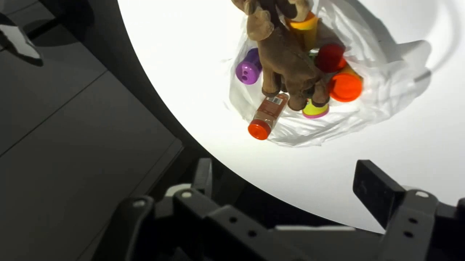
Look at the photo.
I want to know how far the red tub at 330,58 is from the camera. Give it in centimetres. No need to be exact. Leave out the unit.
40
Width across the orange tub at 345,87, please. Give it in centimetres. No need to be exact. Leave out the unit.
5
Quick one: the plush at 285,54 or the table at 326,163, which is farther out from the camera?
table
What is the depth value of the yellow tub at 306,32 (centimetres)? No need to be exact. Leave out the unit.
39
